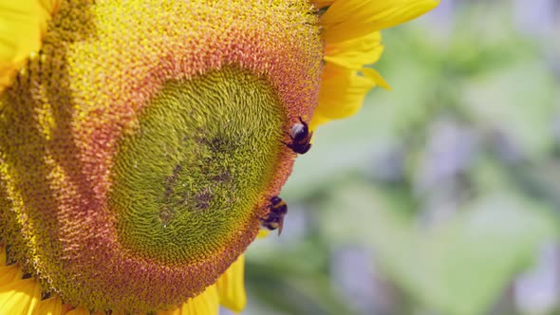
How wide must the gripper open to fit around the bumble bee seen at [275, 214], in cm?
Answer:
0.8 centimetres
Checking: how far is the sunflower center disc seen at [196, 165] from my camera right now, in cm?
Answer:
52.4 centimetres
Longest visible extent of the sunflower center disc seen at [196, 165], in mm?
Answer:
88 millimetres
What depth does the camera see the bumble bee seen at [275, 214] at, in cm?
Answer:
59.4 centimetres
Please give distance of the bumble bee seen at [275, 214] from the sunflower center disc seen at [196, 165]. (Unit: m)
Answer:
0.081 metres
